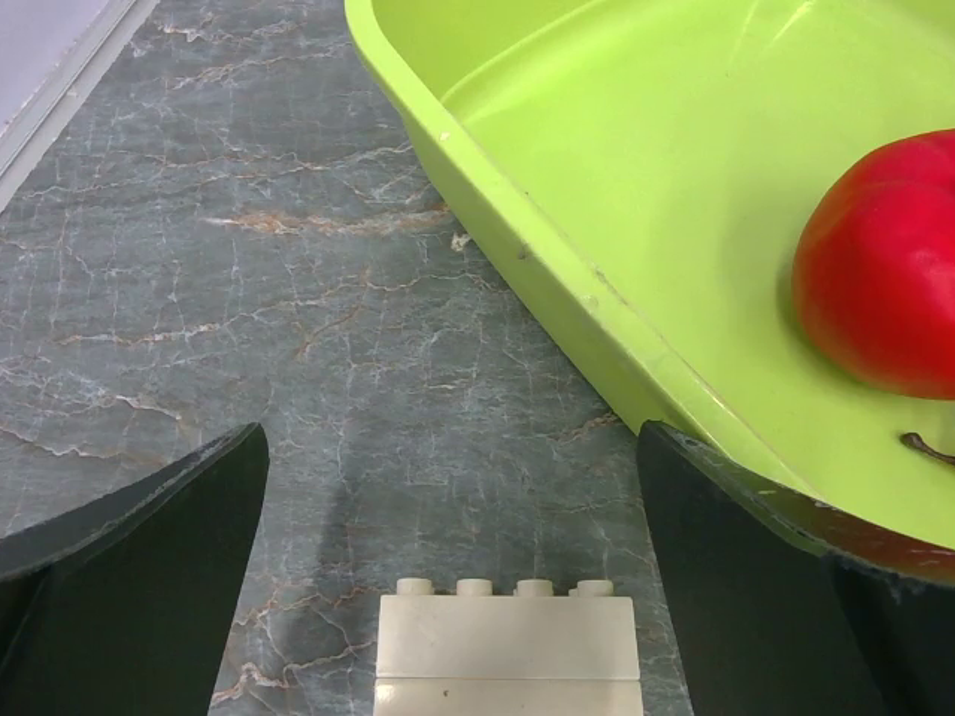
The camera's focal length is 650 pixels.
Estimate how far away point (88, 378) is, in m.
0.22
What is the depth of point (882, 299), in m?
0.17
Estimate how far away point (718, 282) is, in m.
0.23
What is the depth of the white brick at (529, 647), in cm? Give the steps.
True span: about 6.3 cm
Opposite edges: (378, 647), (637, 647)
Apparent span = 637 - 378 = 259 px
Distance from the camera = focal length * true span / apparent span = 650 * 6.3 / 259 = 15.8 cm
